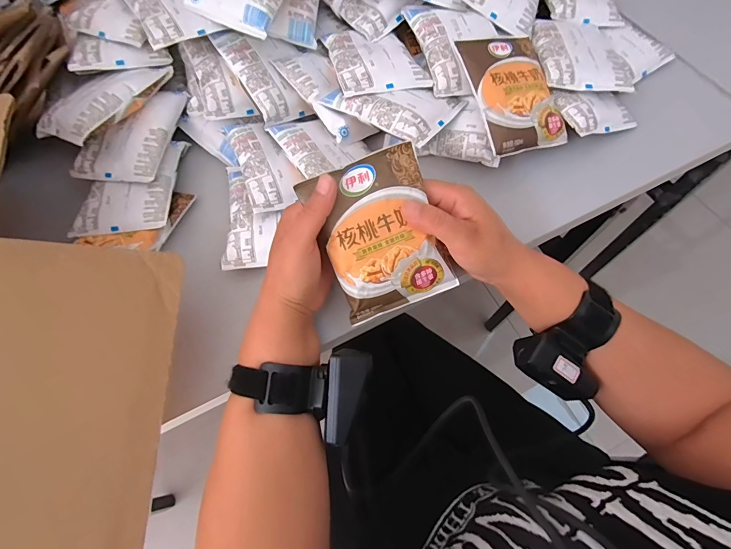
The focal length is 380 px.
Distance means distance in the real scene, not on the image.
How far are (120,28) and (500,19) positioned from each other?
0.421m

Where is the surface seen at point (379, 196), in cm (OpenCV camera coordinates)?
(1.1, -6.2, 29.6)

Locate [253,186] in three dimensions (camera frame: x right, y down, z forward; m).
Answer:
(-0.111, -0.087, 0.371)

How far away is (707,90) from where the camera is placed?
17.06 inches

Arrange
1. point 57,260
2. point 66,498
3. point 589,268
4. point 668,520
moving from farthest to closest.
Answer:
point 589,268
point 57,260
point 66,498
point 668,520

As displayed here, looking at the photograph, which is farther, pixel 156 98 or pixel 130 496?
pixel 156 98

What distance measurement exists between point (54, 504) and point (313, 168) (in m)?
0.311

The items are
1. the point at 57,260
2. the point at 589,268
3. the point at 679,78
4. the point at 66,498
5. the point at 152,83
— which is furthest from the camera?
the point at 589,268

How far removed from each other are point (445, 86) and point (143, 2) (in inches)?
12.74

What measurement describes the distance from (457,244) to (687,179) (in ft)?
1.907

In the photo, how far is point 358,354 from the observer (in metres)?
0.306

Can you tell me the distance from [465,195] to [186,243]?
28.7 cm

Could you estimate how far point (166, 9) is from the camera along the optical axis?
37.4 centimetres

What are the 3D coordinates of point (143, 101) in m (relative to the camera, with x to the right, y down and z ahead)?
(-0.239, -0.188, 0.403)

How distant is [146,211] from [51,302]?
12.6 cm

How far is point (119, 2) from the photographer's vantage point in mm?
407

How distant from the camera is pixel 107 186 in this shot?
392 millimetres

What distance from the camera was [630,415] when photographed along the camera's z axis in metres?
0.321

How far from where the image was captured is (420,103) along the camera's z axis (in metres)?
0.374

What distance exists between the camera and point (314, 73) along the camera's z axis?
40.7cm

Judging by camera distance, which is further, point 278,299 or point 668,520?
point 278,299

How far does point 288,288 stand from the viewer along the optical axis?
290 millimetres

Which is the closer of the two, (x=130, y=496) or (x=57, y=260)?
(x=130, y=496)
